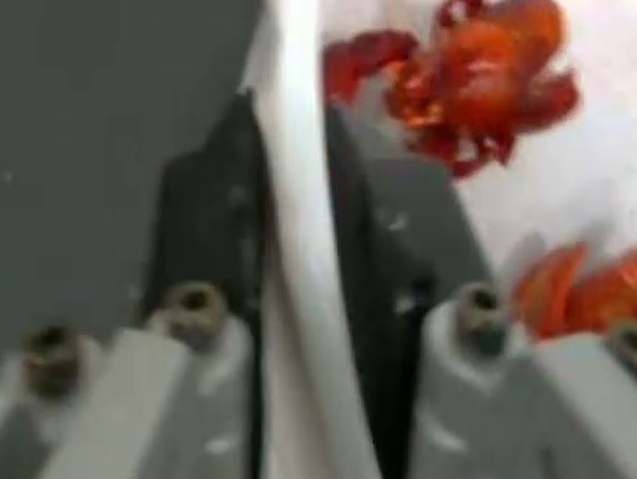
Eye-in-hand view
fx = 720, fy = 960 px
- Pick the nearer of point (498, 191) and point (30, 260).
- Point (30, 260)
- Need the closer of point (454, 356) and point (53, 38) to the camera.
- Point (454, 356)
- Work out how much farther point (552, 254) lies from the camera than point (244, 309) does.
- About 4 in
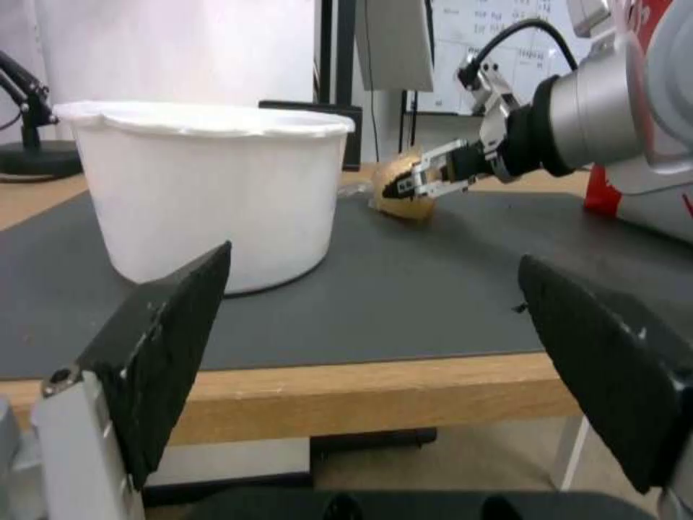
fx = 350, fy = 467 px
- Pick the nearer of point (554, 250) and point (651, 159).
- Point (651, 159)
- Need the closer of point (3, 483) and point (338, 260) to the camera.
- Point (3, 483)
- Work out how much farther point (54, 232) lies from the camera than point (131, 457) does.
- About 10 in
